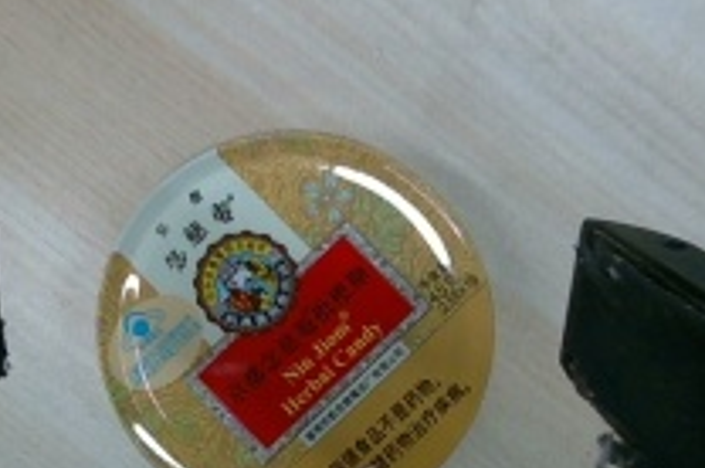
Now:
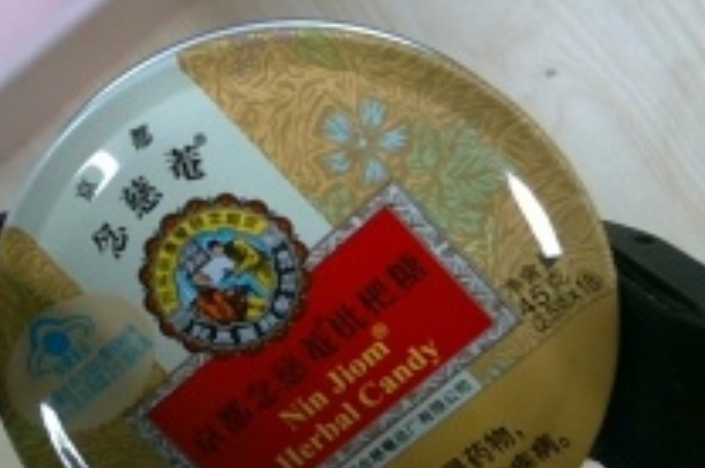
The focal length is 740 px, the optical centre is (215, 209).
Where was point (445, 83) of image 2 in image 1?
moved
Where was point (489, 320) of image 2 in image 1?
moved
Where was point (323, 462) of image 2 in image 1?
moved
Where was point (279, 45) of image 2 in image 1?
moved
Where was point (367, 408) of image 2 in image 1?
moved
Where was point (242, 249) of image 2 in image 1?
moved
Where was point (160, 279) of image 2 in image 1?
moved
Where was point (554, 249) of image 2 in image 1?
moved
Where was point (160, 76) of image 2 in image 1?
moved
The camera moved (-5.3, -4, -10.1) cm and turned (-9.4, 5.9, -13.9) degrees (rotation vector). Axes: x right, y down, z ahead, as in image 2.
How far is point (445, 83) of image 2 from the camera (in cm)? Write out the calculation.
In image 1: it moved, so can't triangulate
Depth by eye ≈ 6.9 cm
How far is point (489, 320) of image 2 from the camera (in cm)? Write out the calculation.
In image 1: it moved, so can't triangulate
Depth by eye ≈ 7.2 cm
